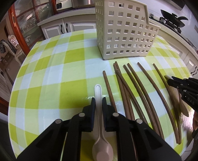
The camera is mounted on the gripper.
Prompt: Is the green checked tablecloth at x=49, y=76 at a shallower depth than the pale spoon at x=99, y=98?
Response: no

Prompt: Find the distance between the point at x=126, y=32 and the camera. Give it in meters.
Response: That's 0.125 m.

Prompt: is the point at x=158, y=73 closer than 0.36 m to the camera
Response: yes

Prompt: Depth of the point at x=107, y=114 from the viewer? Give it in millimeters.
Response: Maybe 80 mm.

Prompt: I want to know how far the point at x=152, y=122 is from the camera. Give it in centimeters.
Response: Roughly 10.1 cm from the viewpoint.

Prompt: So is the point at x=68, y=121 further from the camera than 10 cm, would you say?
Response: no

